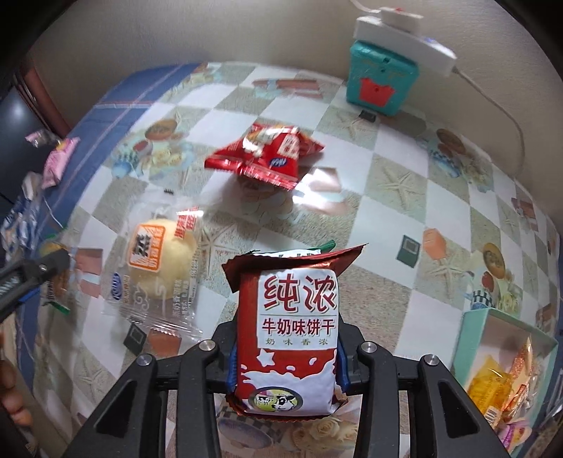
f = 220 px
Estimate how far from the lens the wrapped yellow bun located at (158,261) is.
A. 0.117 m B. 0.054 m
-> A.
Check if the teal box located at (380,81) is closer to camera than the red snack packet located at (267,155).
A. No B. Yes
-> A.
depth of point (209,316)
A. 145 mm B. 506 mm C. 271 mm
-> A.
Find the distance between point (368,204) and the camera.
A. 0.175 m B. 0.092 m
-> A.
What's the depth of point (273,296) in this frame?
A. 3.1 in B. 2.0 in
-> A.
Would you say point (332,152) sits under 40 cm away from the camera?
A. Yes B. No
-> A.
